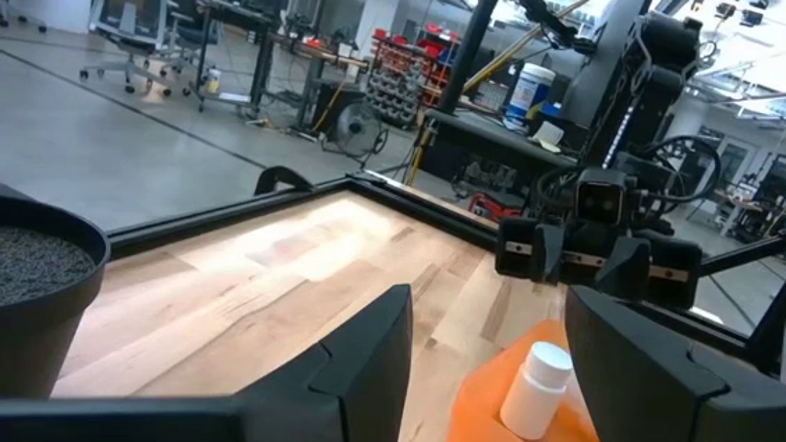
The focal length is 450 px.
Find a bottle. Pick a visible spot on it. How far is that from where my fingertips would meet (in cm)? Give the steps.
Where the fingertips would meet: pixel (491, 305), depth ≈ 11.0 cm
Bottle: pixel (537, 389), depth ≈ 36.6 cm
Ahead = object depth − fingertip depth = 36.6 − 11.0 = 25.6 cm
Right of the fingertips ≈ 6.1 cm
Down from the fingertips ≈ 11.3 cm
Total distance = √(ahead² + right² + down²) = √(25.6² + 6.1² + 11.3²) = 28.6 cm
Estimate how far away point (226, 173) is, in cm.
306.9
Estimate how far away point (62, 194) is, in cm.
218.6
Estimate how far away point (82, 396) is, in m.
0.292
